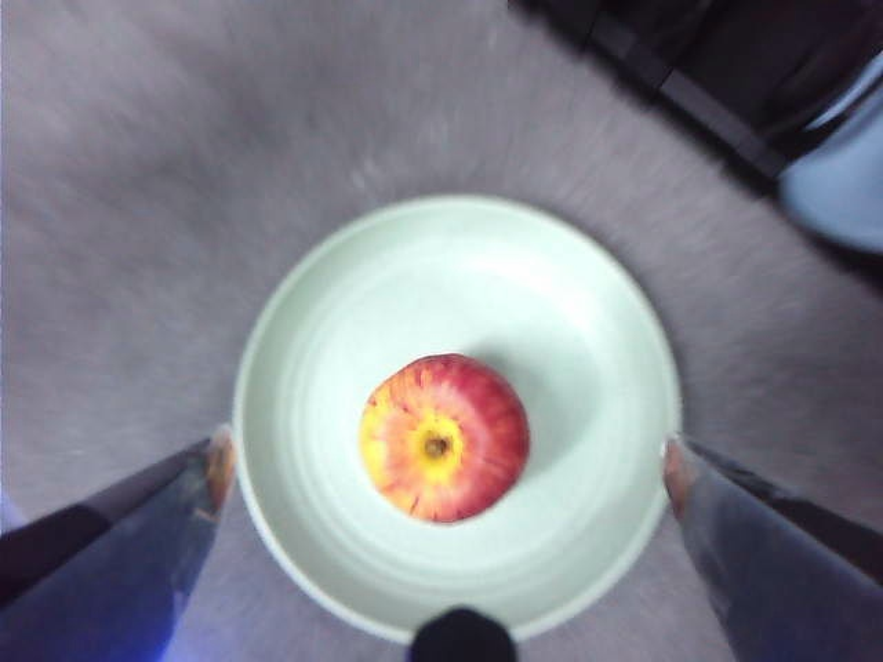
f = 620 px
1. How far must the jaws travel forward to reach the level of the apple @ (446, 436)? In cm, please. A rough figure will do. Write numbers in words.
nine centimetres
2. gripper axis vs the apple @ (446, 436): inside 2 centimetres?
no
